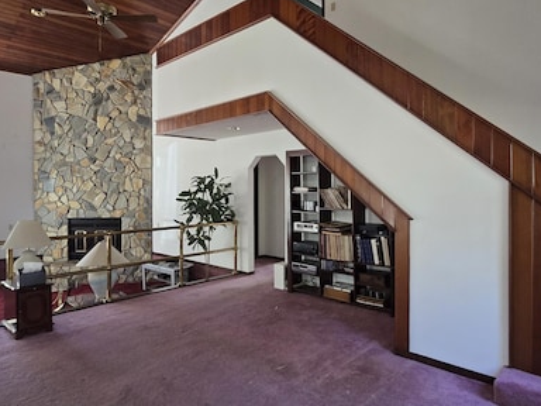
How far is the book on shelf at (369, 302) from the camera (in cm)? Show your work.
Edges: (355, 299), (384, 305)
Physical size ≈ 34.6 cm
Size in the image = √((384 − 355)² + (305 − 299)²) = 30 px
Focal length ≈ 390 px
Distance = focal length × physical size ÷ size in the image = 390 × 34.6 ÷ 30 = 449.8 cm
